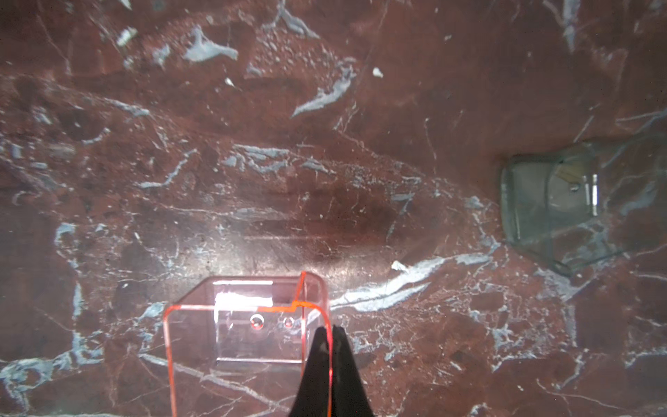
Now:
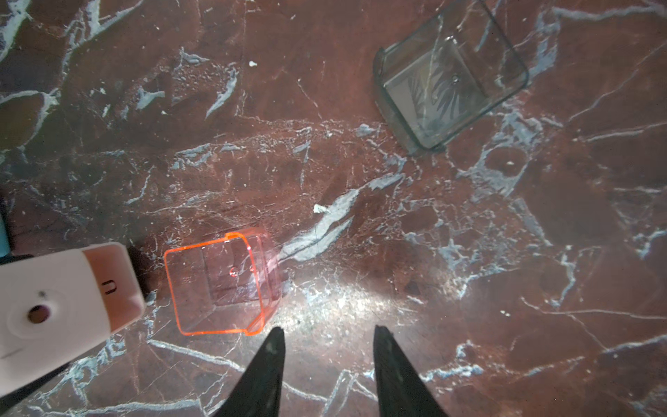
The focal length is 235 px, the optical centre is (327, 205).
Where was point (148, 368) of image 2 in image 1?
[134, 383]
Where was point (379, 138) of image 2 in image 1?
[484, 216]
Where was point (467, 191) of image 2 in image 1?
[536, 288]
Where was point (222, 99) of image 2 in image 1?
[322, 101]
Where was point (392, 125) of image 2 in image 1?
[503, 210]
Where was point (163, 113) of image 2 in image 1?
[228, 82]
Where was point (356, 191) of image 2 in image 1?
[442, 260]
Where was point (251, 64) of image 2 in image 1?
[376, 72]
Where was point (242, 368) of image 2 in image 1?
[261, 395]
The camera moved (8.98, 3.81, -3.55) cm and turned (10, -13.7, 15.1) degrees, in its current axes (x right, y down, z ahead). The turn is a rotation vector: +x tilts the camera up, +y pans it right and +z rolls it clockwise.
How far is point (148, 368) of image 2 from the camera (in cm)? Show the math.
In image 1: (134, 383)
Lens distortion: small, but non-square pixels can throw off triangulation
Estimated depth ≈ 18.7 cm
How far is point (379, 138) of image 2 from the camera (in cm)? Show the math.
In image 1: (484, 216)
Lens distortion: small
Corrected for the turn = (484, 216) rotated by (-10, 13.7, -15.1) degrees = (587, 204)
Shift in x = 587 − 379 = 208 px
Pixels from centre = 587 − 327 = 260 px
Depth = (focal length × move right − pixels from centre × move ahead) ÷ shift = (235 × 8.98 − 260 × (-3.55)) ÷ 208 = (2110.3 − (-923)) ÷ 208 = 3033.3 ÷ 208 = 14.6 cm
